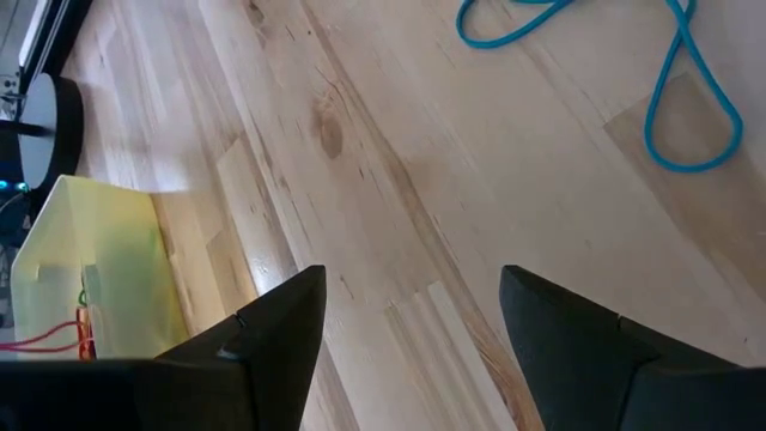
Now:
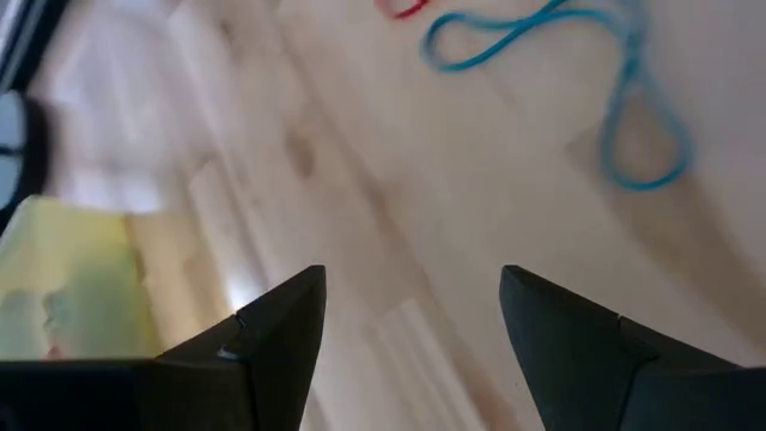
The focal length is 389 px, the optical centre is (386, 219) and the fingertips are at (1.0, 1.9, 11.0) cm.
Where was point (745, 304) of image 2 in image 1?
out of view
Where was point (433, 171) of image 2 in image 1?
[464, 152]
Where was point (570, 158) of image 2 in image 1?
[610, 140]
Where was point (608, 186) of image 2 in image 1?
[651, 168]
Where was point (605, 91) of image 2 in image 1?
[651, 67]
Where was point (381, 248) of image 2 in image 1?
[406, 230]
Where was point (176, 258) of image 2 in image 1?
[202, 236]
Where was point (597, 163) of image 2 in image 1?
[640, 145]
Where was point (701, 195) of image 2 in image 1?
[756, 179]
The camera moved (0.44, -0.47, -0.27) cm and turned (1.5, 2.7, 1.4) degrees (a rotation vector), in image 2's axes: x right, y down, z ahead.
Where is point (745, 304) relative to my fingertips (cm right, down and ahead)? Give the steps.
Match in image 1: out of view, so can't triangulate
Depth by eye ≈ 12.7 cm
Right of the camera ≈ 11.9 cm
Down from the camera ≈ 2.8 cm
Offset = (right, down, depth) - fingertips = (11.9, 2.8, 12.7) - (1.0, 1.9, 11.0) = (10.9, 0.9, 1.7) cm
Between the fingers? no
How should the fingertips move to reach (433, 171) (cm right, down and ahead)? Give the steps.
Match in image 1: (464, 152)
Lens distortion: small
Without the rotation = (464, 152) rotated by (-1.5, -2.7, -1.4) degrees = (443, 161)
Disparity in x = 443 - 433 = 10 px
Pixels from centre = 443 - 386 = 57 px
Depth = (focal length * move right - pixels from centre * move ahead) / disparity = (389 * 0.44 - 57 * (-0.27)) / 10 = (171.16 - (-15.39)) / 10 = 186.55 / 10 = 18.7 cm
Right of the camera = (x - centre x) * depth / focal length = (433 - 386) * 18.7 / 389 = 2.3 cm
Down from the camera = (y - centre y) * depth / focal length = (171 - 219) * 18.7 / 389 = -2.3 cm
Offset = (right, down, depth) - fingertips = (2.3, -2.3, 18.7) - (1.0, 1.9, 11.0) = (1.3, -4.2, 7.7) cm
Between the fingers? no
